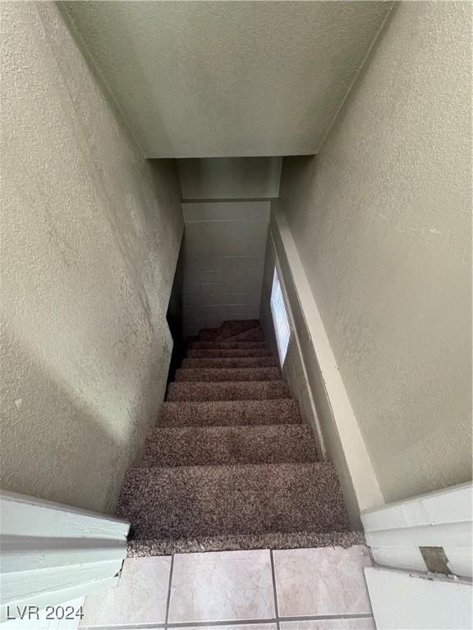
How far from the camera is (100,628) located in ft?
2.68

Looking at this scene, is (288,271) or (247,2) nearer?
(247,2)

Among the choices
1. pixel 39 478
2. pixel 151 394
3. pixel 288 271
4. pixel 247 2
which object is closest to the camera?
pixel 39 478

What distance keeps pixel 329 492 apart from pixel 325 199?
136cm

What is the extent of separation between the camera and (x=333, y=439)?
1.22m

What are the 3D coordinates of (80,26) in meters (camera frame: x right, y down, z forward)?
(-0.46, -0.86, 0.83)

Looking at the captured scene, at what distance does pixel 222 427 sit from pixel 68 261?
116 centimetres

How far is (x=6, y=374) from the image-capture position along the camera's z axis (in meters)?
0.56

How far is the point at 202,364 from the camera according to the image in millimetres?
3053

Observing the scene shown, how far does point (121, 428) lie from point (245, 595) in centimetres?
71

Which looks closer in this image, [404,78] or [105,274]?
[404,78]

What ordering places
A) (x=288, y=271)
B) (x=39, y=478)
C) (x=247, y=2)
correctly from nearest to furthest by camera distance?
(x=39, y=478)
(x=247, y=2)
(x=288, y=271)

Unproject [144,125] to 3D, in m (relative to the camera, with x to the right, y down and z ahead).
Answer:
(-0.41, -0.85, 1.25)

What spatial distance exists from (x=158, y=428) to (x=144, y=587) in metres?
0.76

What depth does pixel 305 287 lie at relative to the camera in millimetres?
1746

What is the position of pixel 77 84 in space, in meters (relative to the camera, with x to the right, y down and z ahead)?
(-0.48, -0.70, 0.85)

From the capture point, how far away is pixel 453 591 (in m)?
0.57

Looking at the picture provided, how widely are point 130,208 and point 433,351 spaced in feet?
4.25

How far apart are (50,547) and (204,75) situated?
1.41 m

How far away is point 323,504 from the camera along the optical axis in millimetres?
1141

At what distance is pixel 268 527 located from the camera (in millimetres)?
1084

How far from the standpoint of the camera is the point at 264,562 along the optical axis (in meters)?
0.90

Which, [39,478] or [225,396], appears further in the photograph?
[225,396]
